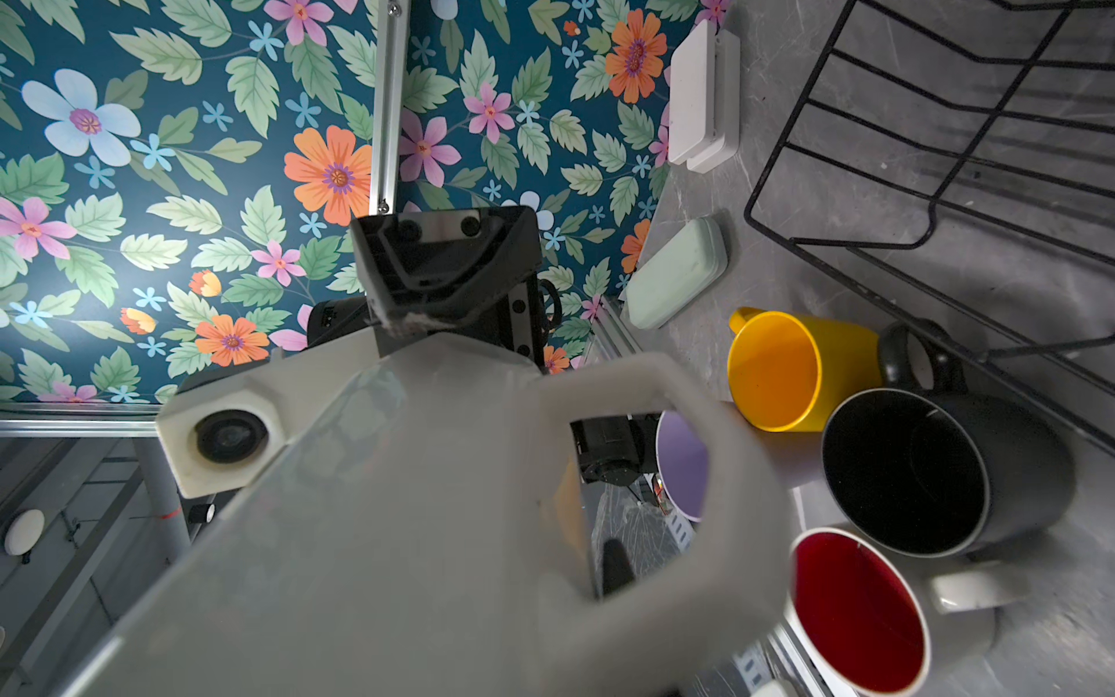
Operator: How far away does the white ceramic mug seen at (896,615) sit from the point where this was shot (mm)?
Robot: Somewhere near 265 mm.
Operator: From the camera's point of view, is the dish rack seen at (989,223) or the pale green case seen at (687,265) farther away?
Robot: I think the pale green case.
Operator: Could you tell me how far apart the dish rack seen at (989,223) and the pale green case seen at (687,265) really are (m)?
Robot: That's roughly 0.253 m.
